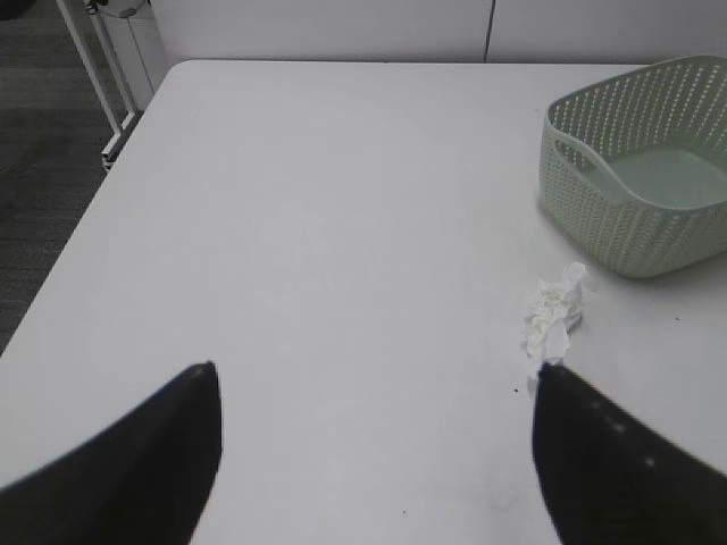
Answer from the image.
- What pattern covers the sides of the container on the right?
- Rows of small holes
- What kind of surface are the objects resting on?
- They are resting on a plain white tabletop.
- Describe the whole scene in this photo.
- A pale green basket with a perforated pattern sits at the right side of a large white tabletop, with a crumpled white item lying near it. Two dark, blurry gripper fingers reach in from the bottom corners. A dark floor and part of a metal frame are visible at the upper left.
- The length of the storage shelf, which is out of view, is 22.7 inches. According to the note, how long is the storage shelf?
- The storage shelf is 22.7 inches long.
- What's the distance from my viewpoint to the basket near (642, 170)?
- ~52.5 cm.
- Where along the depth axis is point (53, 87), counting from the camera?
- ~193.8 cm.
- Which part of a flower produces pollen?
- The anther
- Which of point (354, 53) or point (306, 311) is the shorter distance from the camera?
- Point (306, 311).
